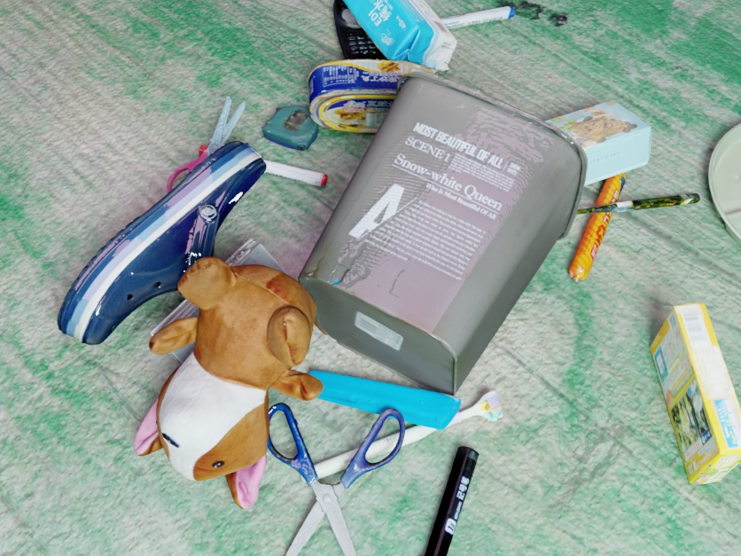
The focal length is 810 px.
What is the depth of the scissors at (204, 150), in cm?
88.5
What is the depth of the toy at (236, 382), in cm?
65.9
